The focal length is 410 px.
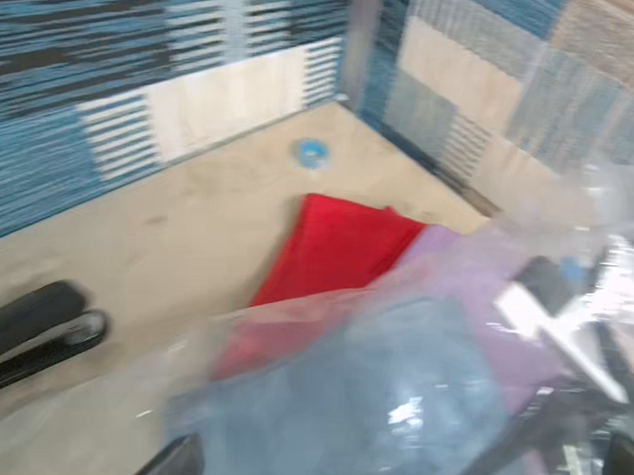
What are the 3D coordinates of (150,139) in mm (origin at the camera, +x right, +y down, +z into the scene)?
(-209, -123, 596)

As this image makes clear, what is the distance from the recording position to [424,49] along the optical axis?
0.633 metres

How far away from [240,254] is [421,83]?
1.297ft

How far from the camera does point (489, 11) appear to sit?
0.520m

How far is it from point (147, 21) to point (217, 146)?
0.617 feet

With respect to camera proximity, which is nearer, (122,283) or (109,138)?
(122,283)

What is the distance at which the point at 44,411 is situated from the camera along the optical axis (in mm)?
416

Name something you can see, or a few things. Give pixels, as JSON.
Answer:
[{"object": "vacuum bag", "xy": [600, 218]}]

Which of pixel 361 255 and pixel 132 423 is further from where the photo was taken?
pixel 361 255

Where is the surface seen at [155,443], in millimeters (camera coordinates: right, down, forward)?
(-133, 166, 402)

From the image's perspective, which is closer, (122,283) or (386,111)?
(122,283)

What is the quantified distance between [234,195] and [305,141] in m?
0.144

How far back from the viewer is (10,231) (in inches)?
21.35

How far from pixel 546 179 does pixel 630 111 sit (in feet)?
0.486

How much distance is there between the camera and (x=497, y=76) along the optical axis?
0.552 m

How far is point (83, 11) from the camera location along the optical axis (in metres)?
0.455

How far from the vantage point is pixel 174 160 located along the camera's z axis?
0.626 m

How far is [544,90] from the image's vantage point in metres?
0.506
